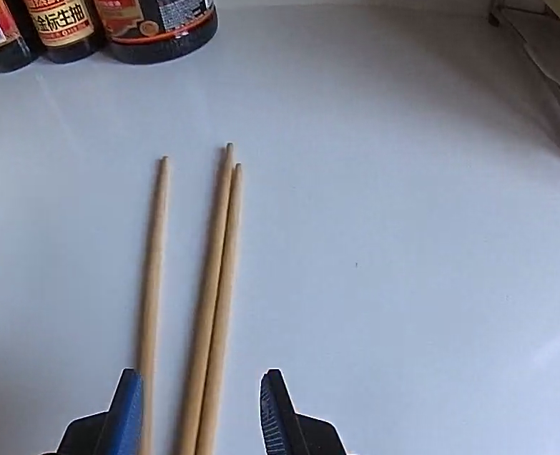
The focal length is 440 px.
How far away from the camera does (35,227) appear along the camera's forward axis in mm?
250

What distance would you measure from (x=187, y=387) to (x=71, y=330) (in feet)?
0.24

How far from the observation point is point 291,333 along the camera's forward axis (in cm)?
20.9

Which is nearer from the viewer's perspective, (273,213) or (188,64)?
(273,213)

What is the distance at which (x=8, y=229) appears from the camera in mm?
250

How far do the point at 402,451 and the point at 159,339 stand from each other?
130 mm

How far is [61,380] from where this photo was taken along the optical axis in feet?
0.63

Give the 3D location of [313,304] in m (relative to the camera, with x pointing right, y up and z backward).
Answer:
(0.017, -0.038, -0.218)

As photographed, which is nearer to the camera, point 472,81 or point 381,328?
point 381,328

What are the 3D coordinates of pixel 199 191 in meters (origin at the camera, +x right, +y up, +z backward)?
(-0.048, 0.022, -0.261)

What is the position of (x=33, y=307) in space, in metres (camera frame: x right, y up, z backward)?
(-0.138, -0.043, -0.217)

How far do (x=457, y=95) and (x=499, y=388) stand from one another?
221 mm

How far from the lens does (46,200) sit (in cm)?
26.3

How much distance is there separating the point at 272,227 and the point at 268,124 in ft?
0.28

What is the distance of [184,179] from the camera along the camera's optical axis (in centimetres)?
26.7

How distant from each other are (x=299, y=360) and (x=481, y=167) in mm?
179

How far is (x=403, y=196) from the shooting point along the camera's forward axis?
0.845ft

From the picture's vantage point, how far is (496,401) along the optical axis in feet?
0.61

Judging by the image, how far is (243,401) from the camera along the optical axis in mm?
189

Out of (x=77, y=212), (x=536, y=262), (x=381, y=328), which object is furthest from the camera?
(x=77, y=212)

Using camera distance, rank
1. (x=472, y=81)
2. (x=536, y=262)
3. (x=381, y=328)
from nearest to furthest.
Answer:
(x=381, y=328) < (x=536, y=262) < (x=472, y=81)

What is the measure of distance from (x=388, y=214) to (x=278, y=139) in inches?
3.47
